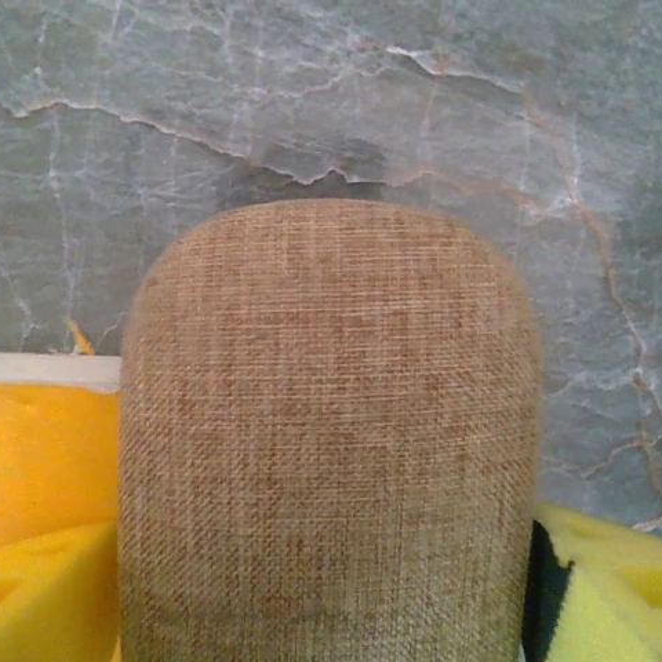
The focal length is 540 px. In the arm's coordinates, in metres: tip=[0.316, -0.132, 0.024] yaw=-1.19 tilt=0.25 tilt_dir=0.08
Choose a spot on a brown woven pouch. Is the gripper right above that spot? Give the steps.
Brown woven pouch: pixel (330, 442)
Going straight down, the gripper lands at: (316, 533)
Error right in the picture ≈ 0.001 m
Error up in the picture ≈ 0.024 m
Picture right, in the arm's axes = (cos(yaw), sin(yaw)) = (cos(-1.19), sin(-1.19)) = (0.372, -0.928)
Picture up, in the arm's axes = (-sin(yaw), cos(yaw)) = (0.928, 0.372)
Move = error right · picture right + error up · picture up = 0.001 · (0.372, -0.928) + 0.024 · (0.928, 0.372) = (0.023, 0.008) m
New position = tip + move = (0.316, -0.132) + (0.023, 0.008) = (0.339, -0.124) m
Distance to move = √(0.023² + 0.008²) = 0.024 m
Lined up (within 0.02 m)? 0.024 ≥ 0.02, so no
